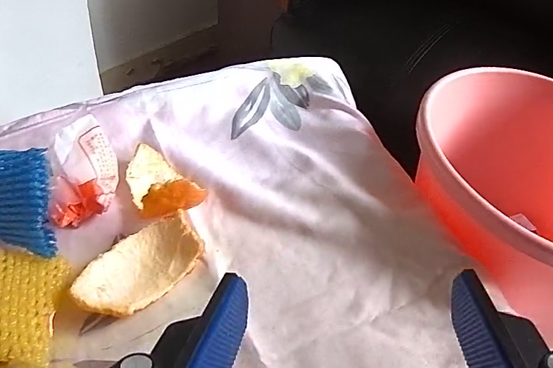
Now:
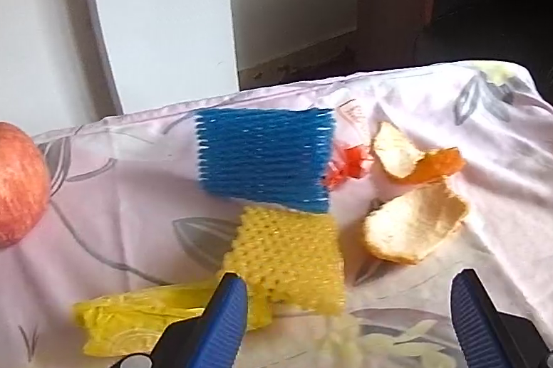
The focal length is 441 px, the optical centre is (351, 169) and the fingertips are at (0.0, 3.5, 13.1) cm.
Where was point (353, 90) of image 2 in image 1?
[121, 109]
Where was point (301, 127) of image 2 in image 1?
[22, 170]
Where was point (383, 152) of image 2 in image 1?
[134, 181]
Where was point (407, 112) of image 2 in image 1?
[178, 129]
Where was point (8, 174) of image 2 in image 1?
out of view
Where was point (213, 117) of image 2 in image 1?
out of view
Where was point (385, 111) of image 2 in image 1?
[155, 129]
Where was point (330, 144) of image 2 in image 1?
[50, 185]
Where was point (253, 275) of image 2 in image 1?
out of view
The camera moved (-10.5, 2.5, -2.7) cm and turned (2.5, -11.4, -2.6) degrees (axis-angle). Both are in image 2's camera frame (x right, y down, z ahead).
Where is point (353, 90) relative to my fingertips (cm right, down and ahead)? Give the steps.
Same point in image 1: (121, 109)
Lens distortion: too large to triangulate
Estimated depth: about 34.5 cm
Right of the camera = (x - centre x) * depth / focal length = (353 - 351) * 34.5 / 441 = 0.2 cm
Down from the camera = (y - centre y) * depth / focal length = (90 - 169) * 34.5 / 441 = -6.2 cm
From the fingertips = (right, down, depth) - fingertips = (0.2, -6.2, 34.5) - (0.0, 3.5, 13.1) = (0.2, -9.7, 21.4) cm
Would closing now pinch that exact spot? no
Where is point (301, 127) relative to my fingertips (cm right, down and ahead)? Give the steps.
Same point in image 1: (22, 170)
Lens distortion: too large to triangulate
Estimated depth: about 23.8 cm
Right of the camera = (x - centre x) * depth / focal length = (301 - 351) * 23.8 / 441 = -2.7 cm
Down from the camera = (y - centre y) * depth / focal length = (127 - 169) * 23.8 / 441 = -2.3 cm
From the fingertips = (right, down, depth) - fingertips = (-2.7, -2.3, 23.8) - (0.0, 3.5, 13.1) = (-2.7, -5.8, 10.7) cm
Would closing now pinch that exact spot? no
